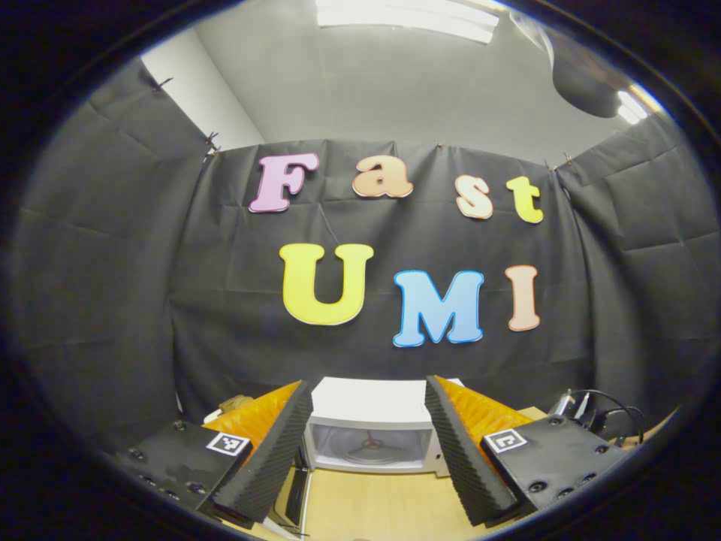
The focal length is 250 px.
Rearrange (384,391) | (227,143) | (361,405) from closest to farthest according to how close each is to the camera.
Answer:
(361,405) < (384,391) < (227,143)

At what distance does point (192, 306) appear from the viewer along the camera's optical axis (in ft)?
2.44

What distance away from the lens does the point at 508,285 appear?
0.86 m

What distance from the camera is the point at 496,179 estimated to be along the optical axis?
99.9 centimetres

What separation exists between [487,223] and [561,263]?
43.3cm

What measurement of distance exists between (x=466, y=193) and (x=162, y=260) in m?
1.32

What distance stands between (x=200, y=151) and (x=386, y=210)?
0.97 meters

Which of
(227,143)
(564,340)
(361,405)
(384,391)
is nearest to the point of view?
(361,405)

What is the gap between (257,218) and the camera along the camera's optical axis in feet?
2.90

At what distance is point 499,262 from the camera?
88.1cm

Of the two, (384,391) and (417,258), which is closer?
(384,391)

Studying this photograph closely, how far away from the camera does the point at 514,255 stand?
2.901 ft

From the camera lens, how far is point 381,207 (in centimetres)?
92.8

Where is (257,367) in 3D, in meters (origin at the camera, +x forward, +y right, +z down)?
(0.732, -0.370, 0.389)

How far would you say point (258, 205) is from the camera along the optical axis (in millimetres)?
902

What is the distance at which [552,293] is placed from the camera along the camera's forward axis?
0.82 metres

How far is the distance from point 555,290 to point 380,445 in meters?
1.00

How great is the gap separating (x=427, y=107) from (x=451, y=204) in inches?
63.62

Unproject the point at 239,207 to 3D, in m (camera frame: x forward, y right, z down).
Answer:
(0.889, -0.508, -0.301)

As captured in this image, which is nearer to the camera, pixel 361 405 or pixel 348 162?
pixel 361 405

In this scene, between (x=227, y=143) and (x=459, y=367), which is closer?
(x=459, y=367)

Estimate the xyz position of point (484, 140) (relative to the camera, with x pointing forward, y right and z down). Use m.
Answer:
(1.851, 1.232, -1.509)

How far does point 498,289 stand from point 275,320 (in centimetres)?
86.3
